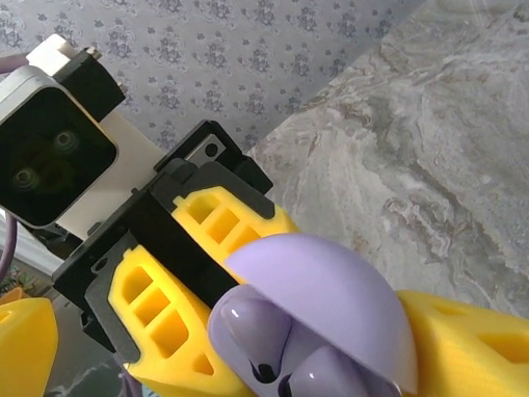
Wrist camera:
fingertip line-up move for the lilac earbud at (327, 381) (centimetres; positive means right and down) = 2.1, 0.1
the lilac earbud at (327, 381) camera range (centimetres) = 7.8
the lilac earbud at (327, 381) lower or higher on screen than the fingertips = lower
